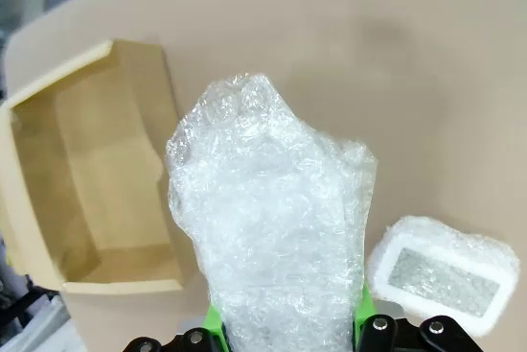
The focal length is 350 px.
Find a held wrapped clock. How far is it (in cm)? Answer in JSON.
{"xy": [269, 241], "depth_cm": 10.6}
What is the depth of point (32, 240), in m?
0.356
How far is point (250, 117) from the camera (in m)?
0.101
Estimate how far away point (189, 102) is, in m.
0.358
